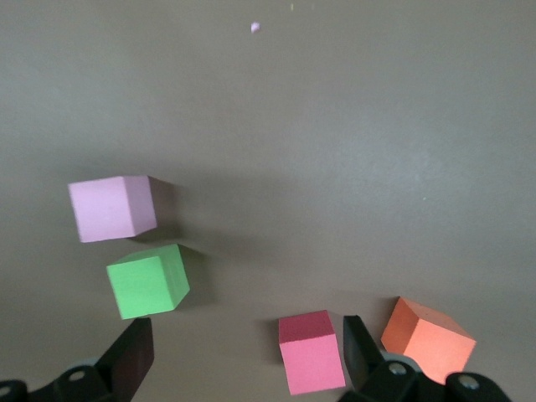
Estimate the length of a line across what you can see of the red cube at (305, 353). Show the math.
Real size: about 5.9 cm
Edge pixels: (282, 358), (338, 347)
Apparent size = sqrt((338 - 282)^2 + (358 - 347)^2) = 57 px
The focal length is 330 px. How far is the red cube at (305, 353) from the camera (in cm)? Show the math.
Distance from the camera = focal length * real size / apparent size = 330 * 5.9 / 57 = 34.2 cm
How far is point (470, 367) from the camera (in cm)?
38.6
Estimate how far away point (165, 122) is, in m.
0.377
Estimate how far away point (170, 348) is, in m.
0.404
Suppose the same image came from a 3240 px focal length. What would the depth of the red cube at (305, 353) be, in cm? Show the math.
Distance from the camera = focal length * real size / apparent size = 3240 * 5.9 / 57 = 335.4 cm
